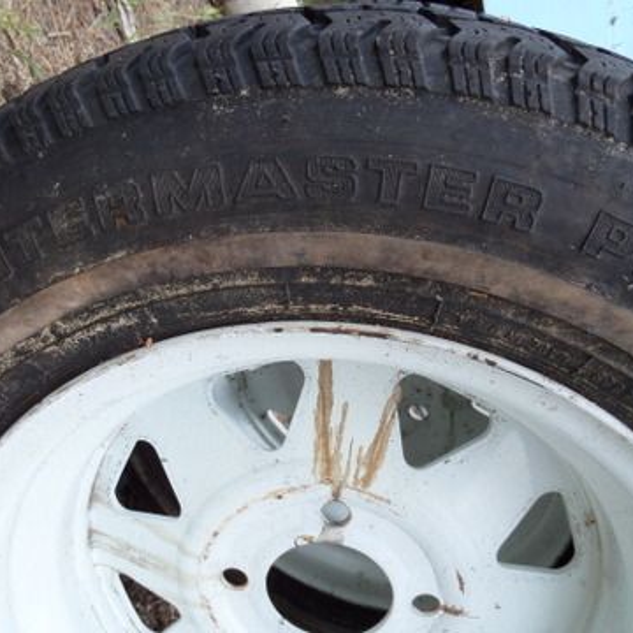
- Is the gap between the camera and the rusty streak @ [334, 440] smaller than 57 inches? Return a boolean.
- True
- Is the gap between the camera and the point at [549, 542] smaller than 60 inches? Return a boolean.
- True
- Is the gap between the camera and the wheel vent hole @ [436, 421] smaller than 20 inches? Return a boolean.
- False
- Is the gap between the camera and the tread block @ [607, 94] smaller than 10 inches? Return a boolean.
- False
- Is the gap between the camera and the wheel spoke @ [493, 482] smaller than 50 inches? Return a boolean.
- True
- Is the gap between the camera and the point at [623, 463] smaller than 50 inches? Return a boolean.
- True
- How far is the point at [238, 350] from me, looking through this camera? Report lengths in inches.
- 28.3 inches.
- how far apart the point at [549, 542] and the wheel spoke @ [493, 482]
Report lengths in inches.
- 3.2 inches.
